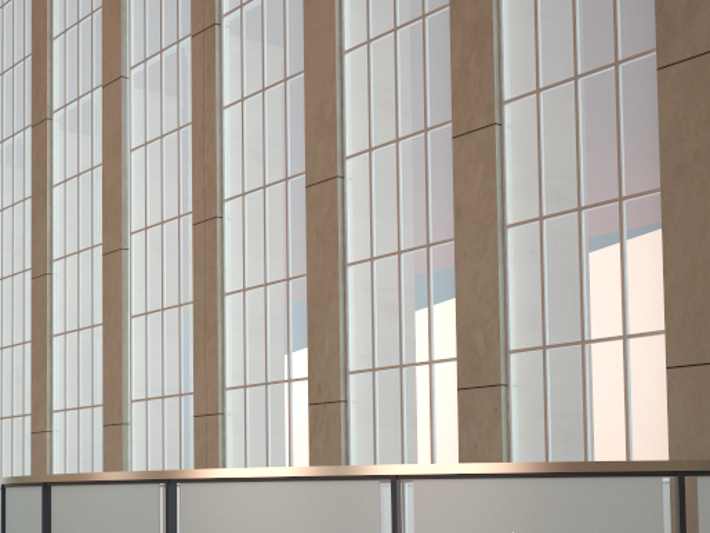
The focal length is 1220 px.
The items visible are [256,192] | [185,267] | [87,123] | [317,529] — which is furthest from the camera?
[87,123]

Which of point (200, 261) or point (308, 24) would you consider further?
point (200, 261)

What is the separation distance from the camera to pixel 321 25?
65.8 ft

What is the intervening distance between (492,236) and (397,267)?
2024 millimetres

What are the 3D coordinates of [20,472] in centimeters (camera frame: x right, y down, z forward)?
(-769, 471, 2728)

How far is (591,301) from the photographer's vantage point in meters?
15.5

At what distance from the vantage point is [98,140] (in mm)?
25750

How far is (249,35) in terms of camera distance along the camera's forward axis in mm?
21841

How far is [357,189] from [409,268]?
1796 mm

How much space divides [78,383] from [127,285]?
2753 millimetres

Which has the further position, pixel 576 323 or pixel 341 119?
pixel 341 119

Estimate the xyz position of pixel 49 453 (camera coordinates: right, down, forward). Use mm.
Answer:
(-6683, 4057, 26055)

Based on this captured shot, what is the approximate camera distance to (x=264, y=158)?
69.1 ft

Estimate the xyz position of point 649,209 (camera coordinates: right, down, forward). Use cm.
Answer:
(346, -65, 1504)

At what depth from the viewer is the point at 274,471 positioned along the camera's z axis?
406 inches

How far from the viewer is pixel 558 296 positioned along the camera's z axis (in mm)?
15913

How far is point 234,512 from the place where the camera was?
10.6 metres

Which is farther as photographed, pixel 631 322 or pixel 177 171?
pixel 177 171

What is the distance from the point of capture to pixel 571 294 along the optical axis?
1577 cm

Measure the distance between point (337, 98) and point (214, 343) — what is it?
4.87m

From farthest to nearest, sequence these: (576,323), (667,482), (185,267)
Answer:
(185,267) > (576,323) > (667,482)

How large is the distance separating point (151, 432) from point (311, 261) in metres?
5.73

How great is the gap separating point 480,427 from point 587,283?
2.42 metres
